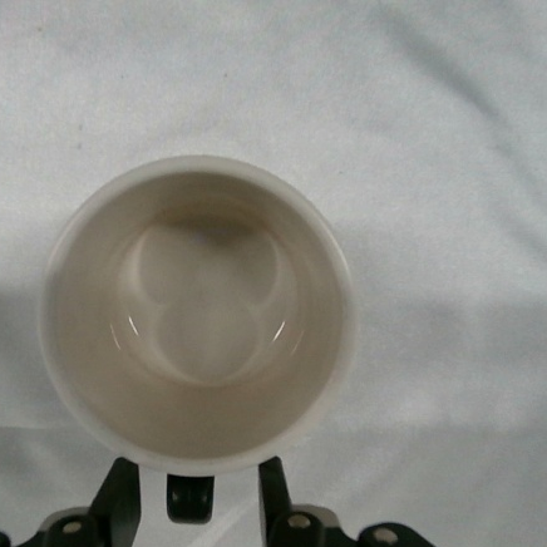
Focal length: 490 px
Question: Determine the physical width of the cup at (197, 310). Report lengths in cm.
Answer: 9.4

Question: What's the range from the camera to the cloth at (454, 132)? Report lengths in cm.
Answer: 22.2

Question: What's the 3D distance the cloth at (454, 132) to the cup at (197, 310)? Report lengths in cm.
Answer: 14.4

